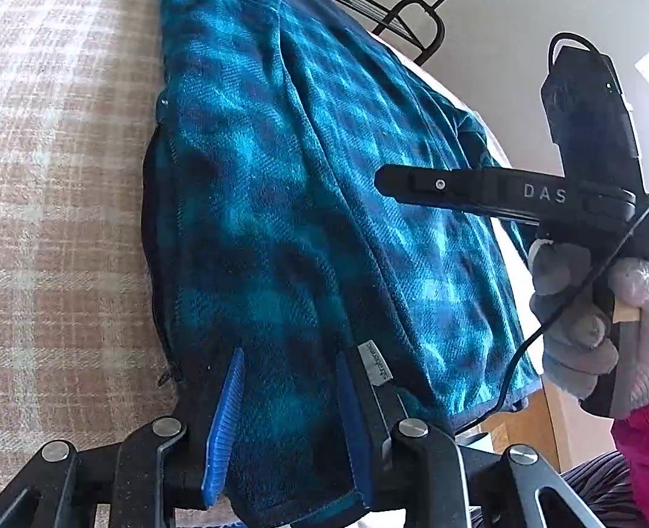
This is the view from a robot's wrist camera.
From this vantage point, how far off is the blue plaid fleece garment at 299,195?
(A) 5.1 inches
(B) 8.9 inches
(B)
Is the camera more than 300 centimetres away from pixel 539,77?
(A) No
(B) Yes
(A)
